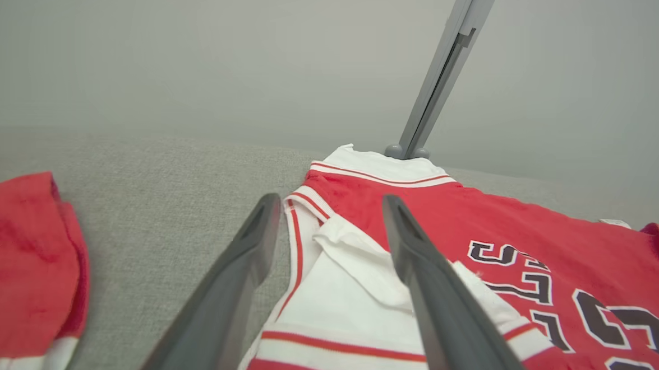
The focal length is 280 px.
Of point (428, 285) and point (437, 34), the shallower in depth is point (428, 285).
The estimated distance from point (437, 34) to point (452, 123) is 8 in.
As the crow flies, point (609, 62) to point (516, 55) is 9 in.
